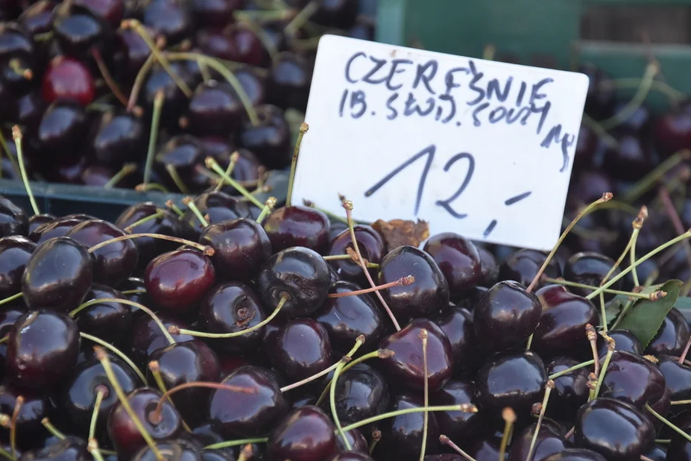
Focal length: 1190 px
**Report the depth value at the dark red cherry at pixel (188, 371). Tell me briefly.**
Looks like 35.6cm.

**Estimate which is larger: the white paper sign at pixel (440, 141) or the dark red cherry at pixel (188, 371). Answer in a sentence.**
The white paper sign is larger.

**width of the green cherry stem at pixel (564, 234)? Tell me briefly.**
0.2cm wide.

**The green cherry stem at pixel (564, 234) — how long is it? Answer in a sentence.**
It's about 4.3cm long.

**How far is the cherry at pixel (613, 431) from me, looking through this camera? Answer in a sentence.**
The depth is 35.6cm.

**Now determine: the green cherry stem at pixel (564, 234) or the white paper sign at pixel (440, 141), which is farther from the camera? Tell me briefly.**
Farther: the white paper sign

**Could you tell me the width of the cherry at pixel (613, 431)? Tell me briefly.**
About 2.3cm across.

